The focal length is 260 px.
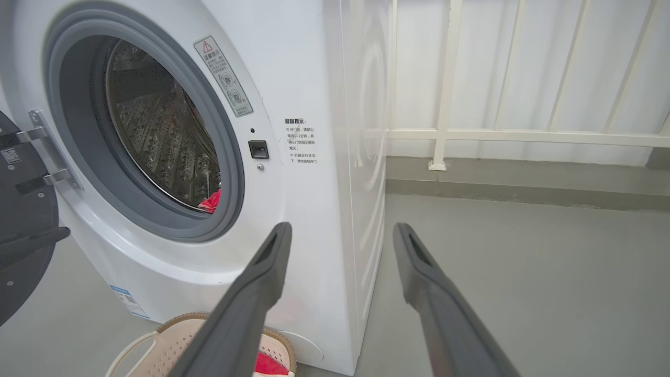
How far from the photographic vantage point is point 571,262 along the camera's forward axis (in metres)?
0.68

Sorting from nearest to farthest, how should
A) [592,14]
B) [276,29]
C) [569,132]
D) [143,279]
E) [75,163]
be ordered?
[276,29], [75,163], [143,279], [592,14], [569,132]

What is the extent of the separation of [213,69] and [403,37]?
87.4 centimetres

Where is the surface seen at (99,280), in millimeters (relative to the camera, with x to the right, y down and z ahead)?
(-724, 289, 771)

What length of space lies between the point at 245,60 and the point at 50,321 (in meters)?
0.93

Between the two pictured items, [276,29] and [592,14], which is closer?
[276,29]

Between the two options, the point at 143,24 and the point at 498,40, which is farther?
the point at 498,40

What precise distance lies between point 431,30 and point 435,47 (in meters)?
0.06

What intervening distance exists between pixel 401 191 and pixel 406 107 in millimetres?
346

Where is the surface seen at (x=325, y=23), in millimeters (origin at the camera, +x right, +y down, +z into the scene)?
(-5, -132, 203)

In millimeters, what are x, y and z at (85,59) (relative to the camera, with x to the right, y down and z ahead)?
(-339, -177, 336)

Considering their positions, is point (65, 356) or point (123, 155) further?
point (65, 356)

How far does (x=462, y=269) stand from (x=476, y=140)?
20.77 inches

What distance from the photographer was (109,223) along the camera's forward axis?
468mm

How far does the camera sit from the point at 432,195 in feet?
3.33

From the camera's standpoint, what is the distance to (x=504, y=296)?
1.999 ft

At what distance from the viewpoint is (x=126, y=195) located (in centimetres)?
44.2

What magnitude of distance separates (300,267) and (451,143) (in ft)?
3.30

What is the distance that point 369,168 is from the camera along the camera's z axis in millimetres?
427

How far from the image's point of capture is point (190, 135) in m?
0.65

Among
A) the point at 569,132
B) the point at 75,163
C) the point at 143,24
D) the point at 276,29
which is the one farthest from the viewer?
the point at 569,132

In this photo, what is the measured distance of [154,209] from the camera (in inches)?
18.01

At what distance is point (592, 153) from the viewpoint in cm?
98.4
